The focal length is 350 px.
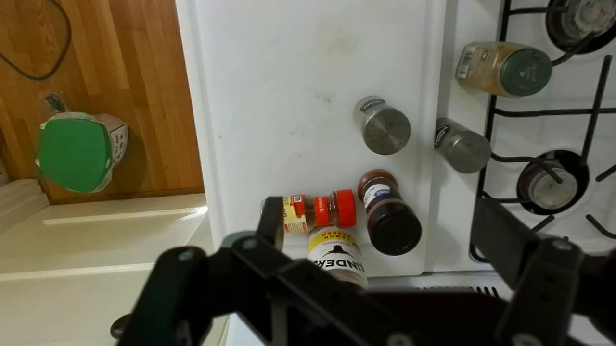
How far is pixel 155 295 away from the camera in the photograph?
9.1cm

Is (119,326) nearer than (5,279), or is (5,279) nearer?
(119,326)

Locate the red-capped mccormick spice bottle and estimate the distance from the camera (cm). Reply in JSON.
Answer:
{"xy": [311, 211], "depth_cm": 41.1}

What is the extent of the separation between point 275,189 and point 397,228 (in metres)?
0.172

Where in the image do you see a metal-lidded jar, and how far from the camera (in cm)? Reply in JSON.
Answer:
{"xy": [384, 126], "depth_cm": 32.6}

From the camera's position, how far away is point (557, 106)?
17.40 inches

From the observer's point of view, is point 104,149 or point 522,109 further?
point 104,149

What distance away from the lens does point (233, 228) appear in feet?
1.535

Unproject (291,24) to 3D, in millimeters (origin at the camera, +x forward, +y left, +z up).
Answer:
(379, 20, 160)

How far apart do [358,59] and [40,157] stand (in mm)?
1355

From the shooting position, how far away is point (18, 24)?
1.271 meters

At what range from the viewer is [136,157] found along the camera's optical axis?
1.433 metres

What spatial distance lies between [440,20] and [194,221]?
99.3 centimetres

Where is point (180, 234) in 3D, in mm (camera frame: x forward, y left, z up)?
(1090, 400, -187)

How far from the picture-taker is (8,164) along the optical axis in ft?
4.774

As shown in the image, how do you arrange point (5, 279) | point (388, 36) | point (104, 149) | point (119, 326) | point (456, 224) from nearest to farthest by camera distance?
point (388, 36), point (456, 224), point (119, 326), point (5, 279), point (104, 149)

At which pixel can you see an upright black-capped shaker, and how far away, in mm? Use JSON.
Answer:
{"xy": [389, 211], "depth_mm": 335}

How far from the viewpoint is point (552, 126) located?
44.9 centimetres

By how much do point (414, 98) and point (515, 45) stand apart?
0.109m

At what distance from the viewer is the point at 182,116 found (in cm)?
137.7
